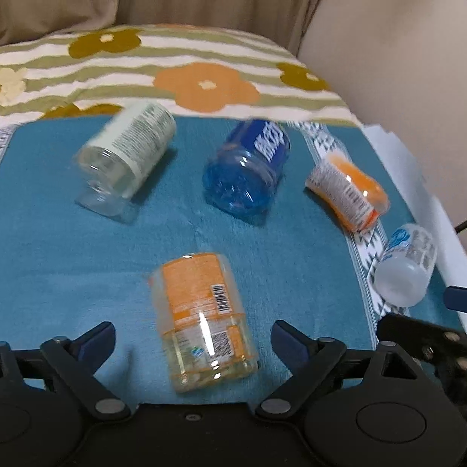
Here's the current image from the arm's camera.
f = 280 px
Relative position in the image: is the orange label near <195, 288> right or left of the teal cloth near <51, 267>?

right

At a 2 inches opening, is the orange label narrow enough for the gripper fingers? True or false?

true

